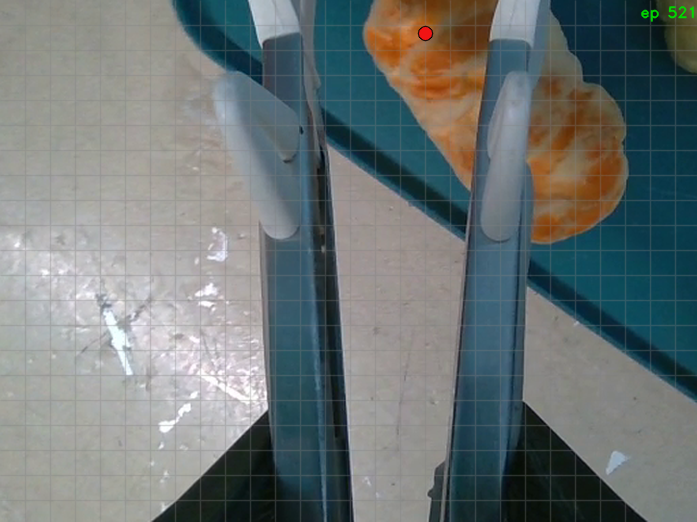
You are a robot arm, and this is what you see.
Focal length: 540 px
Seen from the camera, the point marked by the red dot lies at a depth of 175 millimetres.
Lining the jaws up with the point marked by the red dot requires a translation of 9 millimetres to the right and 54 millimetres up.
